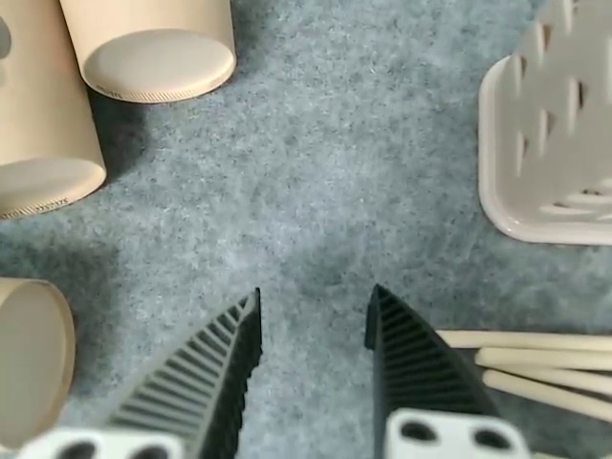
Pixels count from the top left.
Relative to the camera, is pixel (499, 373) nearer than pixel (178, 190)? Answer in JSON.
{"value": true}
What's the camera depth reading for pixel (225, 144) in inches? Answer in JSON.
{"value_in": 6.4}
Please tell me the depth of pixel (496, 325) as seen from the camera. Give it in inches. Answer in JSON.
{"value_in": 6.0}
